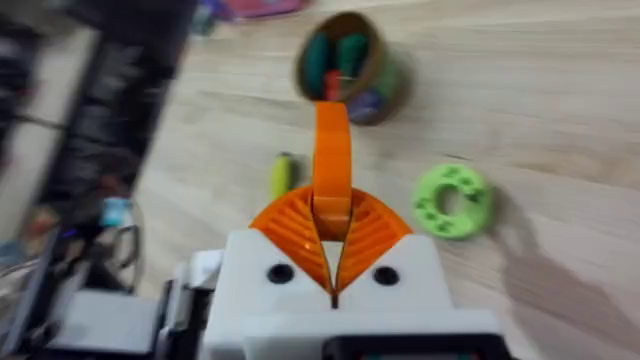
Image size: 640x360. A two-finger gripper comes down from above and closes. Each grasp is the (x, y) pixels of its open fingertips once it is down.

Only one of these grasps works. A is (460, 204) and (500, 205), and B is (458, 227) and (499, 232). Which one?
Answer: A

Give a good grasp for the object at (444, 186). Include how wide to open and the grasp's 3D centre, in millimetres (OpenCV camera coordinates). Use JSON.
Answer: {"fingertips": [[455, 201], [482, 166]], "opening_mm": 51, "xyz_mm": [169, 11, 428]}

